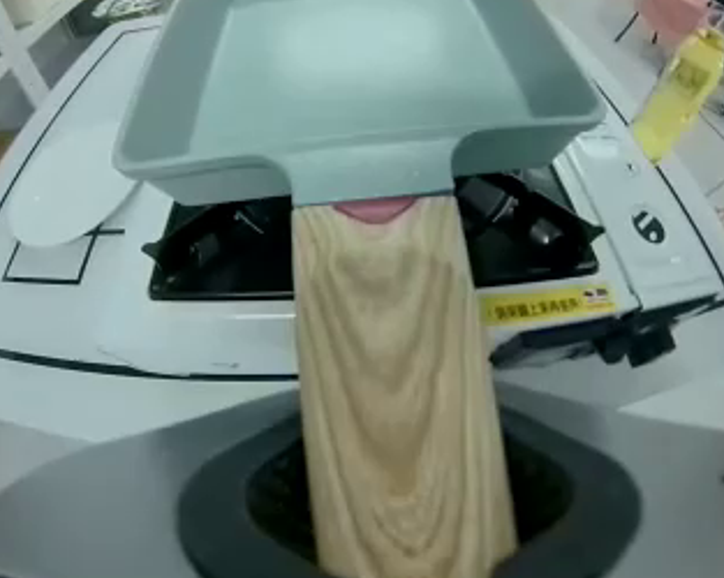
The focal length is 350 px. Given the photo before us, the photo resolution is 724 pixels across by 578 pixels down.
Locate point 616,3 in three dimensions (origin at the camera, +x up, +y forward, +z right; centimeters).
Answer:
(278.9, 225.1, 262.3)

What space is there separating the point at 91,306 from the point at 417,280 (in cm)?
27.0

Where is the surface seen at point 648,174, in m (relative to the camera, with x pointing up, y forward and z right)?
(0.066, 0.177, 0.187)

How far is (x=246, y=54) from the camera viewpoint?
0.124 metres

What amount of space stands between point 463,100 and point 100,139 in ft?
1.255

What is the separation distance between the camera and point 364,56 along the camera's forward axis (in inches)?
4.74

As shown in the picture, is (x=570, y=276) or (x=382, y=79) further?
(x=570, y=276)

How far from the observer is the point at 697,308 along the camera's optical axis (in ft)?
0.491

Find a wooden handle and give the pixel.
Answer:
[392, 424]

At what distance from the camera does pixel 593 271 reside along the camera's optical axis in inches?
6.10

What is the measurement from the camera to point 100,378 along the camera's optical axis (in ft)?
0.724

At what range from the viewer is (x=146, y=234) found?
16.6 cm

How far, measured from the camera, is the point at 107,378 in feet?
0.726

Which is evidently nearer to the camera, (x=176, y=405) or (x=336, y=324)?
(x=336, y=324)

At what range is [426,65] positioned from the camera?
0.384 ft

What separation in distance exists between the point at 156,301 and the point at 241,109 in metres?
0.095

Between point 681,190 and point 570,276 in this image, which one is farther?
point 681,190

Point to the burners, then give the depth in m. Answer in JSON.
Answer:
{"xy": [535, 234], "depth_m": 0.162}
